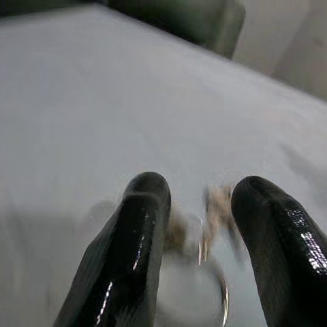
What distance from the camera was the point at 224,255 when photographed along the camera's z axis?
153 mm

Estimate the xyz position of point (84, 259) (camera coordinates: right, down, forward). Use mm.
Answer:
(-19, 23, 67)

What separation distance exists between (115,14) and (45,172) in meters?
0.656

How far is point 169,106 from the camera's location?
30.5 centimetres

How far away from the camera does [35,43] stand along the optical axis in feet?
1.025

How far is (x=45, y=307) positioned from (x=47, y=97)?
16.6 centimetres

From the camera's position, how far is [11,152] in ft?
0.528

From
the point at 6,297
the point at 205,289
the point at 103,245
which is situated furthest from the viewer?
the point at 205,289

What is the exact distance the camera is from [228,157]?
0.255 m

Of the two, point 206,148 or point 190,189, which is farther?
point 206,148

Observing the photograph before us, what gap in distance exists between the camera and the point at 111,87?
0.289m

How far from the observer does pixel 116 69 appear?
34.3 cm

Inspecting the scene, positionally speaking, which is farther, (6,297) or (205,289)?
(205,289)

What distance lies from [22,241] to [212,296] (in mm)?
88

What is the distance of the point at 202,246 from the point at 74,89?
18.2 centimetres

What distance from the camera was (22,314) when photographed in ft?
0.327

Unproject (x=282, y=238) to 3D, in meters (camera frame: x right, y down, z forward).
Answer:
(0.029, 0.018, 0.064)

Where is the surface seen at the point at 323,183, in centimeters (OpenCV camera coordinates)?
(17.6, 2.2, 29.1)

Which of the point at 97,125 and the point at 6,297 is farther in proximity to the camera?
the point at 97,125

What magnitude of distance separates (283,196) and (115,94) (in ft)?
0.759

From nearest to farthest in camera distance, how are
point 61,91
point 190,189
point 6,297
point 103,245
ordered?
point 103,245 < point 6,297 < point 190,189 < point 61,91

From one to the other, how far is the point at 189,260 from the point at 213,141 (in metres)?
0.154

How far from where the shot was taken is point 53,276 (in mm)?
114
